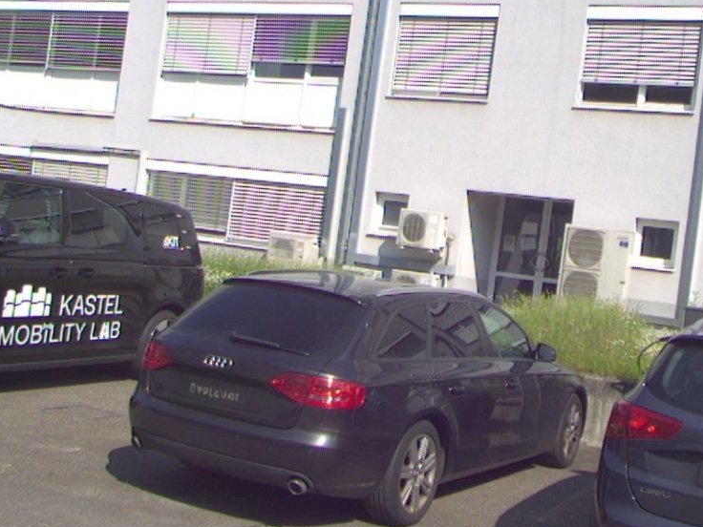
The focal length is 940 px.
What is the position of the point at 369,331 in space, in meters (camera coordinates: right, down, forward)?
(0.12, 0.39, 5.56)

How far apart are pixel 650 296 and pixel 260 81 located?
27.6ft

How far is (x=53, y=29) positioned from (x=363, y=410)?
700 inches

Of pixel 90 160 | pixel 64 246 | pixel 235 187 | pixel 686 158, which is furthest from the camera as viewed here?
pixel 90 160

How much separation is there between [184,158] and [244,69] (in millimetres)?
2081

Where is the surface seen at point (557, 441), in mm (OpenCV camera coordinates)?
(1743, 1441, 7801)

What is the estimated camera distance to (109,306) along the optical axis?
9.28 m

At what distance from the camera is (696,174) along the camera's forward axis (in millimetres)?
14167

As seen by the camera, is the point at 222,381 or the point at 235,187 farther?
the point at 235,187

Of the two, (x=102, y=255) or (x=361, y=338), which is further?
(x=102, y=255)

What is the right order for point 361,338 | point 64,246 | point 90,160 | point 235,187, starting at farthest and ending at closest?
point 90,160, point 235,187, point 64,246, point 361,338

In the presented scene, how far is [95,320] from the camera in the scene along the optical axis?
9.09 meters

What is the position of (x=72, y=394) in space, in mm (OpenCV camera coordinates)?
(-2517, 1152, 8798)

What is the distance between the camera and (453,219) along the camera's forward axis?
1606cm

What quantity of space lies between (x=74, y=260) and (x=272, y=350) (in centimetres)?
393

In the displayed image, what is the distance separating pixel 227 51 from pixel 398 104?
3.95m

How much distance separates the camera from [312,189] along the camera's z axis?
1760cm

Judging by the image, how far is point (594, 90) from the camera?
17.3 metres

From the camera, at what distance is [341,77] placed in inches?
809

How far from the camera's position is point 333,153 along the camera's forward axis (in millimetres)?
17274

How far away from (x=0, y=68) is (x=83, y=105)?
8.56 ft

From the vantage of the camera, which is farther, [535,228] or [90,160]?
[90,160]

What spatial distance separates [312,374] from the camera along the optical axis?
517 cm
